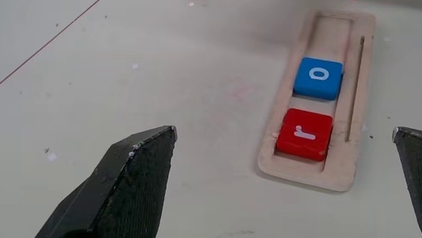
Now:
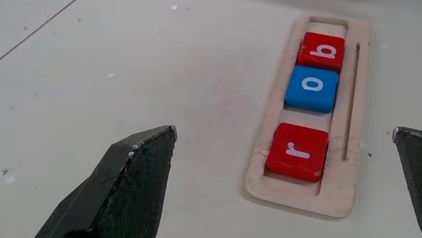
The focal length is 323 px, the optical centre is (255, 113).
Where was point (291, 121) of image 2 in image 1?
[299, 106]
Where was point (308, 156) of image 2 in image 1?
[314, 137]
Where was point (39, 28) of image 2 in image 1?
[69, 25]
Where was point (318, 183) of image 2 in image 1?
[323, 162]
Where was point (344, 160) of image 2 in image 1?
[347, 141]
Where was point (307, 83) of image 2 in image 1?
[314, 73]
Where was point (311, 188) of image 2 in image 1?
[316, 166]
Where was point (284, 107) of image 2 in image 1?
[293, 95]
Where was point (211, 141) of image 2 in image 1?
[227, 125]
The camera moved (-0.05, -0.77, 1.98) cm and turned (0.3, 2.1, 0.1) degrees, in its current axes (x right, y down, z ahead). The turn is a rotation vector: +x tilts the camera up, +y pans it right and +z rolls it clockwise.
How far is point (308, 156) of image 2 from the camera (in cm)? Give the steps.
Same point in image 1: (314, 137)
Lens distortion: small
Without the rotation = (314, 137) rotated by (-0.3, -2.1, -0.1) degrees = (302, 138)
Shift in y = 138 − 156 = -18 px
Pixels from centre = 138 − 113 = 25 px
Depth = (focal length × move down − pixels from centre × move ahead) / shift = (323 × (-0.77) − 25 × 1.98) / (-18) = (-248.71 − 49.5) / (-18) = -298.21 / (-18) = 16.6 cm
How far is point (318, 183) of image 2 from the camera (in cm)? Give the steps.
Same point in image 1: (323, 162)
Lens distortion: small
Without the rotation = (323, 162) rotated by (-0.3, -2.1, -0.1) degrees = (311, 163)
Shift in y = 163 − 183 = -20 px
Pixels from centre = 163 − 113 = 50 px
Depth = (focal length × move down − pixels from centre × move ahead) / shift = (323 × (-0.77) − 50 × 1.98) / (-20) = (-248.71 − 99) / (-20) = -347.71 / (-20) = 17.4 cm
